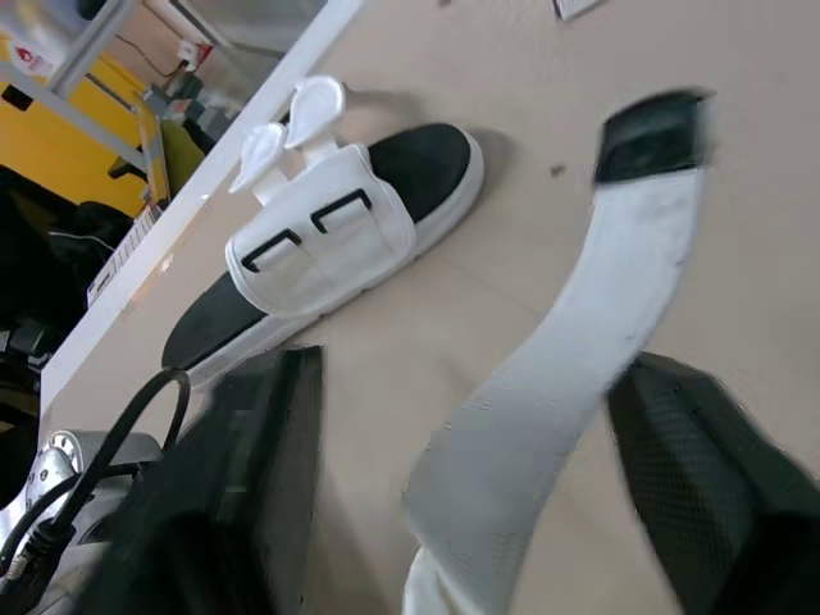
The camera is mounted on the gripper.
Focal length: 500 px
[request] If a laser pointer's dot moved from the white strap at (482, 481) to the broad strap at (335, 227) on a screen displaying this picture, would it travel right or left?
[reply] left
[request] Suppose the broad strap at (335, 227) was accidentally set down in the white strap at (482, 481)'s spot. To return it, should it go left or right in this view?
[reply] left
